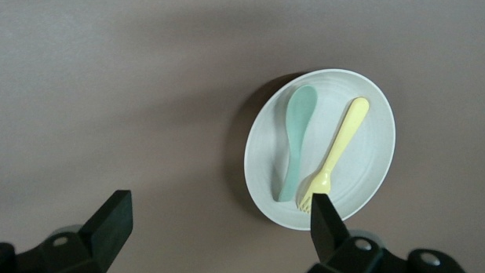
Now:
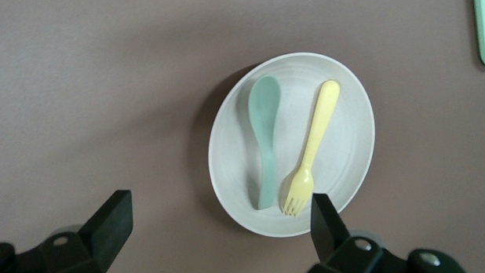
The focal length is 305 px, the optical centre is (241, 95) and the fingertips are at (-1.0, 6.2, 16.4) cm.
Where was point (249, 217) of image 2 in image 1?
[269, 207]
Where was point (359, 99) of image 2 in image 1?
[385, 118]
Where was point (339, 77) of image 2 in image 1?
[370, 96]
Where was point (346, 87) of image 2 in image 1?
[375, 106]
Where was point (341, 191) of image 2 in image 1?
[354, 198]
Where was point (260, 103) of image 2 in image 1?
[297, 108]
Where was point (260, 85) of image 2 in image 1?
[301, 92]
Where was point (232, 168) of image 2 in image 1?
[262, 161]
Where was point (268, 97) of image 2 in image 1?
[305, 104]
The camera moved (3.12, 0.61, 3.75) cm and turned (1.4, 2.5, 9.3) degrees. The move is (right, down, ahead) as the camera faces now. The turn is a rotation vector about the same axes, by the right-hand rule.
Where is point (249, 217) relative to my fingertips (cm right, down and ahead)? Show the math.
In image 1: (269, 207)
Lens distortion: small
Corrected for the turn = (269, 207) rotated by (-1.4, -2.5, -9.3) degrees = (274, 210)
Parallax in x = 274 - 249 = 25 px
Pixels from centre = 274 - 241 = 33 px
Depth = (focal length · move right - pixels from centre · move ahead) / parallax = (305 · 3.12 - 33 · 3.75) / 25 = (951.6 - 123.75) / 25 = 827.85 / 25 = 33.1 cm
Right of the camera = (x - centre x) · depth / focal length = (249 - 241) · 33.1 / 305 = 0.9 cm
Down from the camera = (y - centre y) · depth / focal length = (217 - 95) · 33.1 / 305 = 13.2 cm
From the fingertips = (right, down, depth) - fingertips = (0.9, 13.2, 33.1) - (-1.0, 6.2, 16.4) = (1.9, 7.0, 16.7) cm
Is that point where the fingertips would close? no
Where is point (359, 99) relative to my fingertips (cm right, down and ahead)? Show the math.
In image 1: (385, 118)
Lens distortion: small
Corrected for the turn = (385, 118) rotated by (-1.4, -2.5, -9.3) degrees = (372, 103)
Parallax in x = 372 - 359 = 13 px
Pixels from centre = 372 - 241 = 131 px
Depth = (focal length · move right - pixels from centre · move ahead) / parallax = (305 · 3.12 - 131 · 3.75) / 13 = (951.6 - 491.25) / 13 = 460.35 / 13 = 35.4 cm
Right of the camera ≈ 13.9 cm
Down from the camera ≈ 0.4 cm
From the fingertips = (right, down, depth) - fingertips = (13.9, 0.4, 35.4) - (-1.0, 6.2, 16.4) = (14.9, -5.8, 19.0) cm
Is that point where the fingertips would close? no
